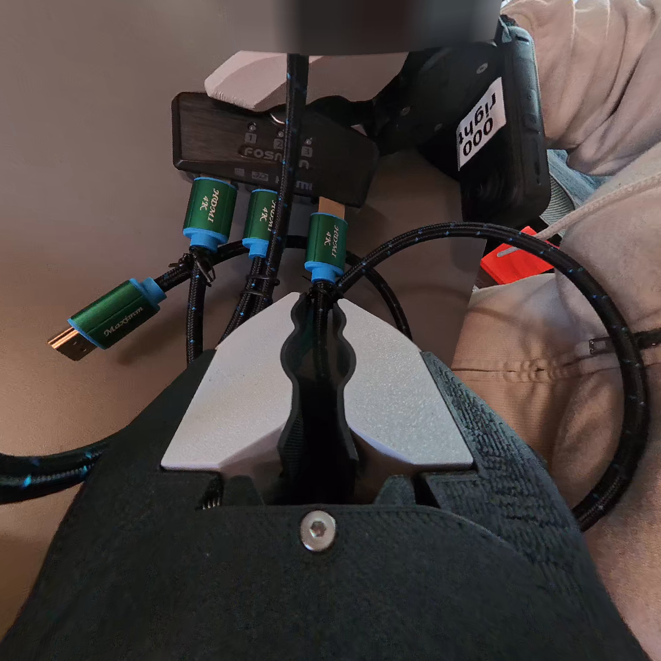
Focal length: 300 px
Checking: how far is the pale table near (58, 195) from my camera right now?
Approx. 0.147 m
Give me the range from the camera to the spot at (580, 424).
Approx. 0.172 m
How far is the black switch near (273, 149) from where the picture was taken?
Approx. 0.136 m
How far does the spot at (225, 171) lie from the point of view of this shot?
Approx. 0.132 m
